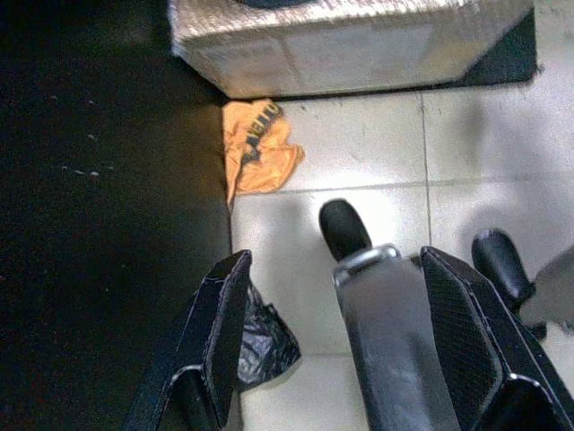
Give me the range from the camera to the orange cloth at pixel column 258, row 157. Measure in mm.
628 mm
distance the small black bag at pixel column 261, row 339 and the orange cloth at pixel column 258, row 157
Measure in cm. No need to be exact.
31 cm
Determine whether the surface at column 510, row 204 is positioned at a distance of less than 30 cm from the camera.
no
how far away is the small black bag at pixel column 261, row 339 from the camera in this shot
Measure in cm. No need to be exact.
62 cm
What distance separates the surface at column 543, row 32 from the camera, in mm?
599 mm
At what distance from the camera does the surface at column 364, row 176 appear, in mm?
630 mm
